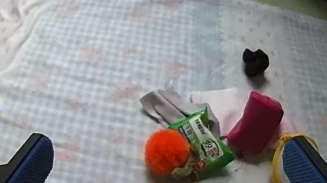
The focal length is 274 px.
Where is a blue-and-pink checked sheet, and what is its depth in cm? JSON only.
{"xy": [37, 63], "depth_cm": 51.8}
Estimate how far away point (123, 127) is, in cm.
46.3
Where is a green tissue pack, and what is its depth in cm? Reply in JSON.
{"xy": [205, 145], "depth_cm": 42.4}
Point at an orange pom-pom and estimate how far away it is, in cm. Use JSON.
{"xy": [167, 153], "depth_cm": 39.2}
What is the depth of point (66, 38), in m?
0.571
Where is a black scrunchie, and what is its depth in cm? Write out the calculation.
Position in the image: (254, 62)
Edge pixels: (255, 49), (255, 77)
Apparent size = 77 - 49 = 28 px
Actual size: about 5.8 cm
Distance = focal length * actual size / apparent size = 274 * 5.8 / 28 = 56.8 cm
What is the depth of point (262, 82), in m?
0.563
